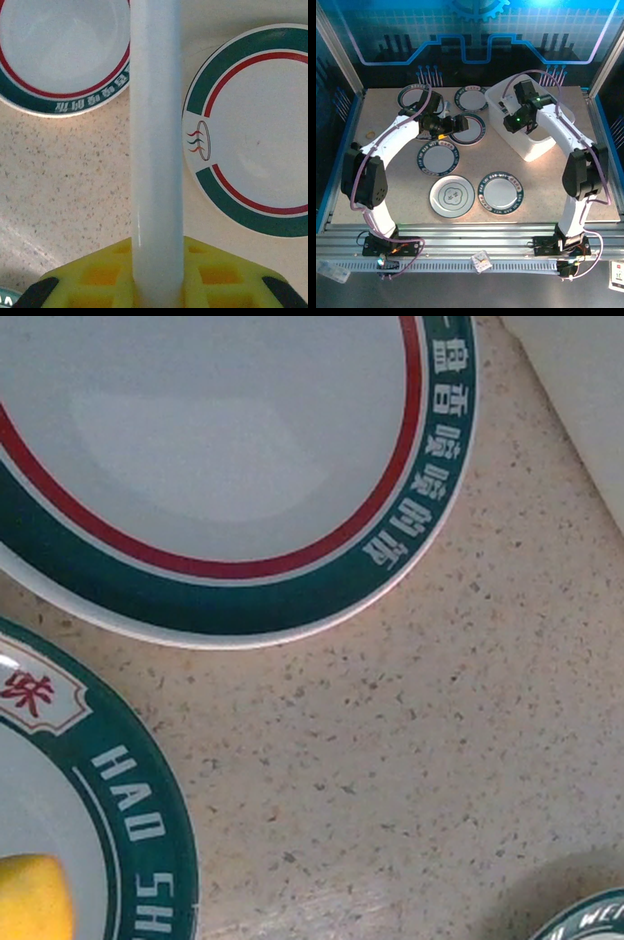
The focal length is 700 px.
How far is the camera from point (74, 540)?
0.203 metres

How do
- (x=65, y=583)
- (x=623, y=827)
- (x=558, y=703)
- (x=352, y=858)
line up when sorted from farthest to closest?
1. (x=623, y=827)
2. (x=558, y=703)
3. (x=352, y=858)
4. (x=65, y=583)

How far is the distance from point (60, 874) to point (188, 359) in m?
0.168

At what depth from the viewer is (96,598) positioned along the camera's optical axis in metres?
0.199

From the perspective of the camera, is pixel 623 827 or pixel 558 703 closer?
pixel 558 703

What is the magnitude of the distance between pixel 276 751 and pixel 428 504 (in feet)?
0.328

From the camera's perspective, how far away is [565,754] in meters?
0.299

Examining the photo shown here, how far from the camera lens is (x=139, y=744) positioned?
0.669 ft

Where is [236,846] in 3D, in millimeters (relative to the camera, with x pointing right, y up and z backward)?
(-25, -73, -238)

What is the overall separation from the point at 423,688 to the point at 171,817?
0.105m

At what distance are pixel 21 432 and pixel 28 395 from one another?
0.010 meters

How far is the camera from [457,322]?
243mm

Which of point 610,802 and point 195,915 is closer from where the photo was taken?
point 195,915

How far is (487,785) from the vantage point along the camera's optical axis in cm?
28.2

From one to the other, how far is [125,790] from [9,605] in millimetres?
61

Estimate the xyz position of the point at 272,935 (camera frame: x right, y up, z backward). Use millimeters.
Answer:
(-13, -107, -246)

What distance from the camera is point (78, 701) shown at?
0.655 feet

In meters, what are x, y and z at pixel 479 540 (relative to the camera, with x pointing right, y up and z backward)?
(0.066, 0.035, -0.272)

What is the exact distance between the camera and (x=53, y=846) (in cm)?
20.9

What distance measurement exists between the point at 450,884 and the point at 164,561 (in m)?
0.169

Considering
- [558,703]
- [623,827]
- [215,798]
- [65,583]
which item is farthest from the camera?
[623,827]

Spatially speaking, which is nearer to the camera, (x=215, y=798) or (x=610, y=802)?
(x=215, y=798)

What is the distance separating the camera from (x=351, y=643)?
0.252 m
